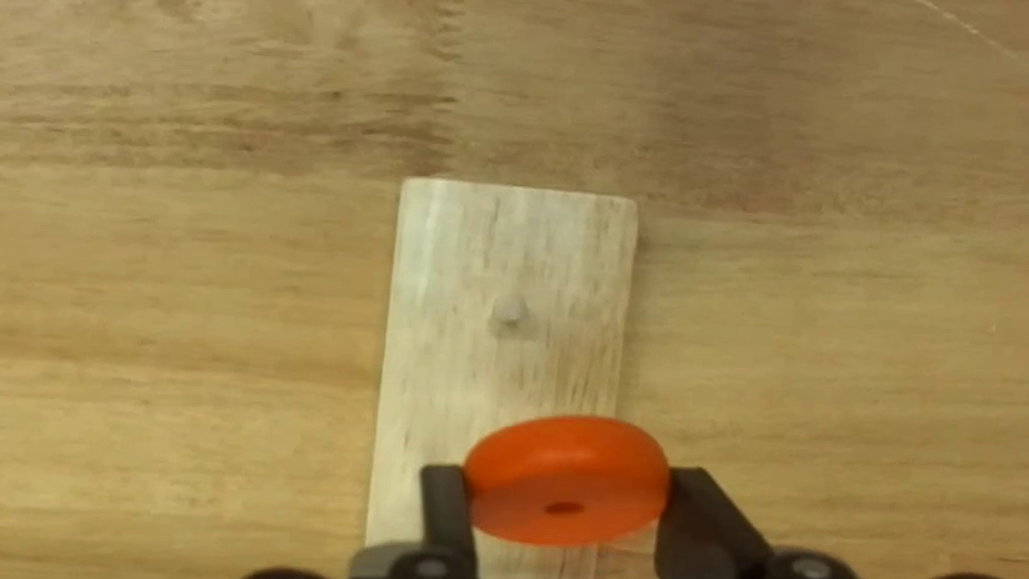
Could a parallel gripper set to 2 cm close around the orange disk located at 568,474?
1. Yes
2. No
2
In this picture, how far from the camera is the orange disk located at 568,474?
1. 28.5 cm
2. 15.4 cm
2
